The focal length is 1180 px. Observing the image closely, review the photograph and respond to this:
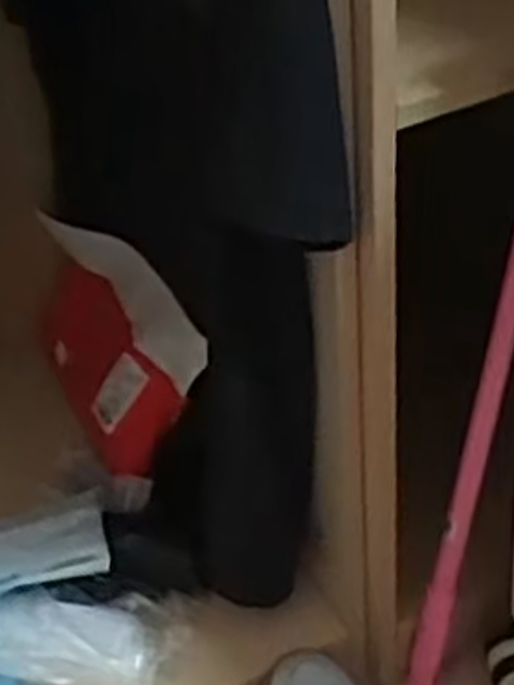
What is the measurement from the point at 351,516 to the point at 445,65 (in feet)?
1.254

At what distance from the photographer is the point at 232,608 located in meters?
0.975

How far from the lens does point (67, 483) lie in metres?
1.143

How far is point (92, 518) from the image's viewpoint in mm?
1003

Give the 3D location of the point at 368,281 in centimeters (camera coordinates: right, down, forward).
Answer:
(7.4, -4.1, 78.4)

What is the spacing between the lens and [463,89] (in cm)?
70.4

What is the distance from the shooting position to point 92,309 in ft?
3.795

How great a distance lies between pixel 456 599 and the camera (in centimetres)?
93.9

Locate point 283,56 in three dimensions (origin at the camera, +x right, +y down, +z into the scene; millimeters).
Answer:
(16, -169, 686)

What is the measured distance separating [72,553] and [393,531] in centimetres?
25.5

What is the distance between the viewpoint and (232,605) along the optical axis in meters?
0.974

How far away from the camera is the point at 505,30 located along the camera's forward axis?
68.2 centimetres

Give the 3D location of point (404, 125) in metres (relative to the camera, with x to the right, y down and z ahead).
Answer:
(0.086, -0.126, 0.680)

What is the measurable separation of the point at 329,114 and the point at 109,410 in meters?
0.474

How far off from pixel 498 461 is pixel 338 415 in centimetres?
12.5

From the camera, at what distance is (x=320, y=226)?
2.489 ft
